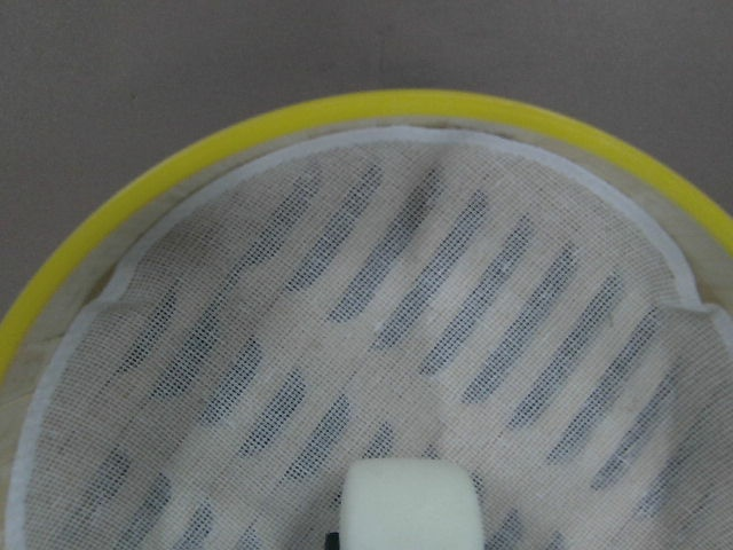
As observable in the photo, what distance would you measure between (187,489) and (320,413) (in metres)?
0.043

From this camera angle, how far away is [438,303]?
0.156 meters

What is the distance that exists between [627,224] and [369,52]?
0.295ft

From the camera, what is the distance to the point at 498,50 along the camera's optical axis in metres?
0.166

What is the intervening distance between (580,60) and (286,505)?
155mm

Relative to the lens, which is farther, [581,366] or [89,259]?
[581,366]

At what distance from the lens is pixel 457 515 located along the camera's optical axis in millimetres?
115

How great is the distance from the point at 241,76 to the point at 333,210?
0.052m

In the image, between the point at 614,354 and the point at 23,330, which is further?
the point at 614,354

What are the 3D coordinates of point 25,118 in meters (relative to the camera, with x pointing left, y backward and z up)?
(0.118, -0.167, 0.047)

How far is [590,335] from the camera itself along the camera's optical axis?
16.1cm

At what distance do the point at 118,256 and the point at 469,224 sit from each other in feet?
0.306

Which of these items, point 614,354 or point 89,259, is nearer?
point 89,259

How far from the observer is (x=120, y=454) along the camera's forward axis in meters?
0.150

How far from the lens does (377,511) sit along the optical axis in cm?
11.5

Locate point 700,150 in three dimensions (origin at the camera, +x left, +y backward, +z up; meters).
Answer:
(-0.086, -0.168, 0.037)

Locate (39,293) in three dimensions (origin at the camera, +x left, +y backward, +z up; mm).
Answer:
(91, -134, -5)

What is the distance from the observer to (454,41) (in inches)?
6.51

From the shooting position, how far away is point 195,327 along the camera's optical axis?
0.506 feet

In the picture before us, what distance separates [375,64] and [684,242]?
0.335 feet

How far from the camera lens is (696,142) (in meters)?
0.168
